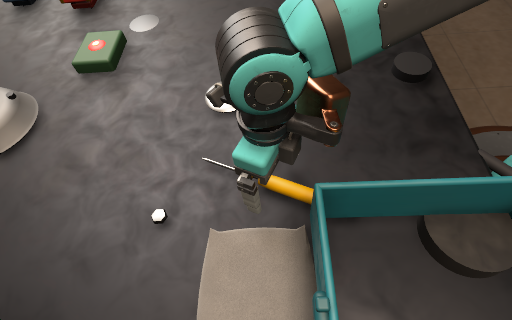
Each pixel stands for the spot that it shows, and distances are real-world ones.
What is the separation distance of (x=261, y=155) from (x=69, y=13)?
0.922 meters

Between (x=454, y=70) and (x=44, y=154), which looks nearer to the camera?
(x=44, y=154)

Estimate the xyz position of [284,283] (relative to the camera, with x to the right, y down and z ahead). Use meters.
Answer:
(0.040, 0.174, 0.429)

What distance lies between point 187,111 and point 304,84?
0.411 metres

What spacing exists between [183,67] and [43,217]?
1.424ft

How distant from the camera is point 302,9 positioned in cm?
26.3

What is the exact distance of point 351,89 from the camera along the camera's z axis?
0.655 m

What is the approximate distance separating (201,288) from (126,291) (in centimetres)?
11.9

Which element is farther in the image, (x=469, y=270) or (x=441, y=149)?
(x=441, y=149)

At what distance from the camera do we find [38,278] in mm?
482

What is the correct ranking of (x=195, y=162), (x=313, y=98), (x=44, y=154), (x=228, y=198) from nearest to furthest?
(x=313, y=98) → (x=228, y=198) → (x=195, y=162) → (x=44, y=154)

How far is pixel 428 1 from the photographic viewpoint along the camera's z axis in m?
0.253

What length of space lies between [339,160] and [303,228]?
0.156 meters

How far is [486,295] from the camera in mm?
416

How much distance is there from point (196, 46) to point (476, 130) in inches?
36.68

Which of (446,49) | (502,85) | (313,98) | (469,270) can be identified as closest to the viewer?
(313,98)

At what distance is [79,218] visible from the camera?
536 millimetres

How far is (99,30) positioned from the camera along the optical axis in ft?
2.851

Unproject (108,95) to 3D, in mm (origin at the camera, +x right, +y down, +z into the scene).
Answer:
(-343, -150, 710)

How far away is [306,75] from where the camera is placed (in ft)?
0.949

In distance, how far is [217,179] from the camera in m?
0.556

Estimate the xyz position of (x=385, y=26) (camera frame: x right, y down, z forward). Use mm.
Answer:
(112, -116, 265)

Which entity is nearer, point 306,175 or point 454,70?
point 306,175
